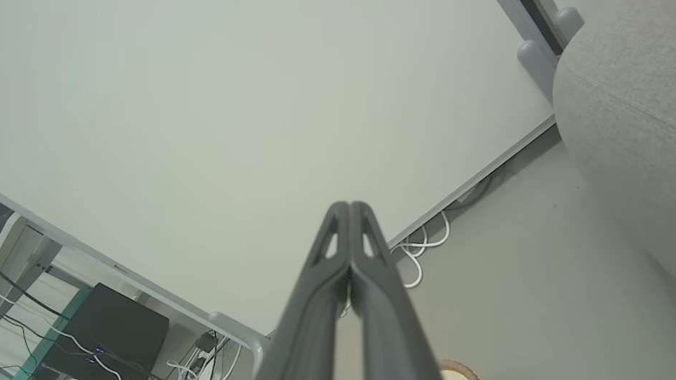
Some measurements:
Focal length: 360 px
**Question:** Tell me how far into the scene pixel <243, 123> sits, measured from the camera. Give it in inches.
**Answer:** 27.1 in

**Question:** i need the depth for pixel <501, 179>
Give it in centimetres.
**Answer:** 80.0 cm

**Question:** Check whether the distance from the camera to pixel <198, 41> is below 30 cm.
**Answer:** No

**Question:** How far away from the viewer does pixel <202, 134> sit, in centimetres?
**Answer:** 69.7 cm

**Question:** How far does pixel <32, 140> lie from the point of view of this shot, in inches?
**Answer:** 27.4 in

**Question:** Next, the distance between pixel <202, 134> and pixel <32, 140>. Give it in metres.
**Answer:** 0.335 m

